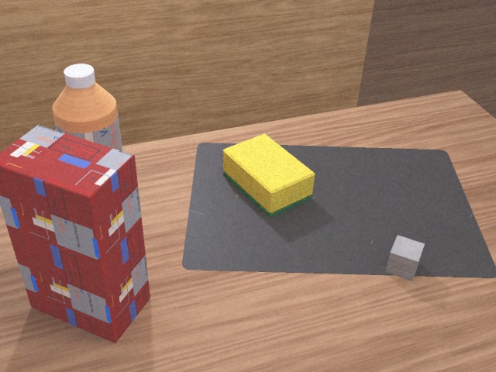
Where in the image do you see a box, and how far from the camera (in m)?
[76,229], 0.449 m

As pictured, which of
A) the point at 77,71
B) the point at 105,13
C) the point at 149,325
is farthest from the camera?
the point at 105,13

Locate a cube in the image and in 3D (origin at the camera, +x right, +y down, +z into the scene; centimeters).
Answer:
(404, 257), at (15.1, 6.9, 57.9)

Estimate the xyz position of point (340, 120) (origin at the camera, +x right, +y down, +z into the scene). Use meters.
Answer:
(0.126, -0.089, 0.816)

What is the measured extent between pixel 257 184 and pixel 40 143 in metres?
0.254

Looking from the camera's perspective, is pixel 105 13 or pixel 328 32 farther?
pixel 328 32

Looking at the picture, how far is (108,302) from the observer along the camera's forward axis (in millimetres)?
491

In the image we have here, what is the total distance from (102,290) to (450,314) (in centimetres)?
31.8

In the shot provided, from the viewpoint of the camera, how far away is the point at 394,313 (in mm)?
560

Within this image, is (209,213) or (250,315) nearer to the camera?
(250,315)

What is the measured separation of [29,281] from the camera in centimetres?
52.6

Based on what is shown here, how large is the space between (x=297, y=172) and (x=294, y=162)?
1.9cm

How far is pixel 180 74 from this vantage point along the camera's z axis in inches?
41.64

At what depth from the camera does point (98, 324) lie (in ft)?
1.696

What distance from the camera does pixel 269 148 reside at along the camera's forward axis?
0.695 meters

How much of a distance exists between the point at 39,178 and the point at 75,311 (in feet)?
0.475

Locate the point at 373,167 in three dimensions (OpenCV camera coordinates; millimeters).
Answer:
(154, -22, 735)

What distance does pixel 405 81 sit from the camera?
2.516 metres

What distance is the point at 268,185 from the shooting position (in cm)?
64.1
